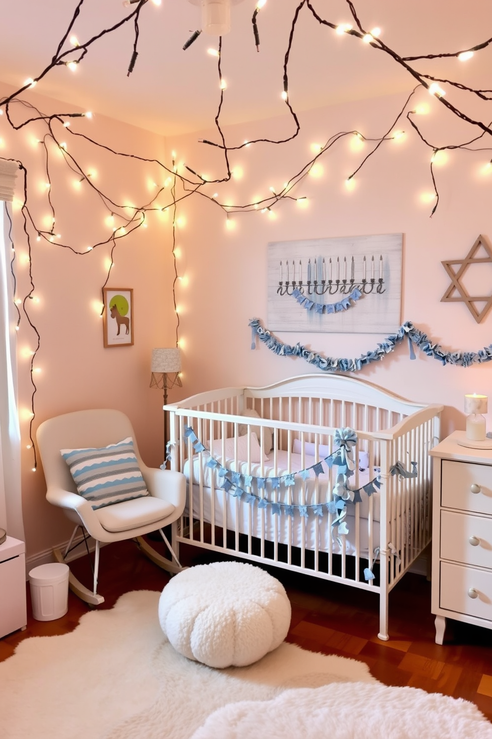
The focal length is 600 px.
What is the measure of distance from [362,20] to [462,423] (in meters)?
1.87

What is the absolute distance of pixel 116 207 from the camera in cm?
356

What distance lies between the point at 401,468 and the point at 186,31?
1.99 metres

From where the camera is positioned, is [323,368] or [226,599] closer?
[226,599]

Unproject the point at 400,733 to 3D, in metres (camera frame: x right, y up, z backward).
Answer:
(0.49, -1.16, -1.92)

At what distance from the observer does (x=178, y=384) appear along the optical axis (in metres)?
3.95

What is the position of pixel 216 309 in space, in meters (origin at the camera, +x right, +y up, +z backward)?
(-0.18, 0.38, -3.82)

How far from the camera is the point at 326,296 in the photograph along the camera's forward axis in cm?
337

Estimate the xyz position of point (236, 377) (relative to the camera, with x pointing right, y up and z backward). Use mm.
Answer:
(-60, -48, -3766)

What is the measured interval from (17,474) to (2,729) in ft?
4.20

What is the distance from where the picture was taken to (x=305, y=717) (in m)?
1.99

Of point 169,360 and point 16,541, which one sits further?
point 169,360

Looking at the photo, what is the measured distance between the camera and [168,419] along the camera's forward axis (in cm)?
398

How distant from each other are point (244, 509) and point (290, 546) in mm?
311

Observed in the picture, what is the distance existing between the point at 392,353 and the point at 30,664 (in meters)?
2.20

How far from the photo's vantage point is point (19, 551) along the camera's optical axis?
2.64 meters

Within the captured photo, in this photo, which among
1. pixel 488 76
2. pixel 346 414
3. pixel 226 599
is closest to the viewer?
pixel 226 599

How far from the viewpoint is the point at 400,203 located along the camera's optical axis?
310cm

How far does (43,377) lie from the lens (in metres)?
3.20

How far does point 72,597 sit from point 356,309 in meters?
2.07

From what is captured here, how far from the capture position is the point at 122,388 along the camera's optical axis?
3.69m

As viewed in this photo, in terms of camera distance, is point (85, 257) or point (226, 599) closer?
point (226, 599)

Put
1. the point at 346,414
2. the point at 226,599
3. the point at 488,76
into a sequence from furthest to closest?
1. the point at 346,414
2. the point at 488,76
3. the point at 226,599
